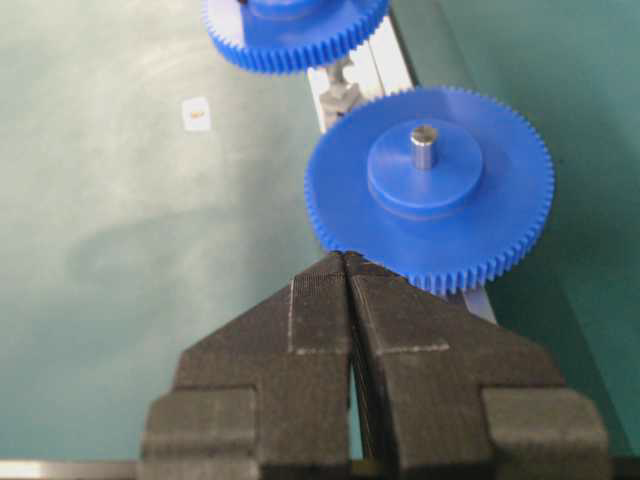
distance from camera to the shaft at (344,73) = 41 centimetres.
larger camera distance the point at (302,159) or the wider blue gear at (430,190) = The point at (302,159).
